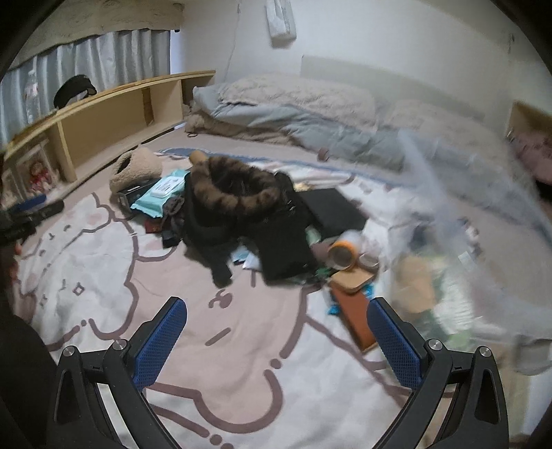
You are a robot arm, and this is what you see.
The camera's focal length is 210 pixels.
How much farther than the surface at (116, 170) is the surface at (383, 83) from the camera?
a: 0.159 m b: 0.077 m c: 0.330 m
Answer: c: 0.330 m
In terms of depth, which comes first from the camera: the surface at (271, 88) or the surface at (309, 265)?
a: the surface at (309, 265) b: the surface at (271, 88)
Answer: a: the surface at (309, 265)
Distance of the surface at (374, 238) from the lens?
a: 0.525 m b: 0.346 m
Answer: b: 0.346 m
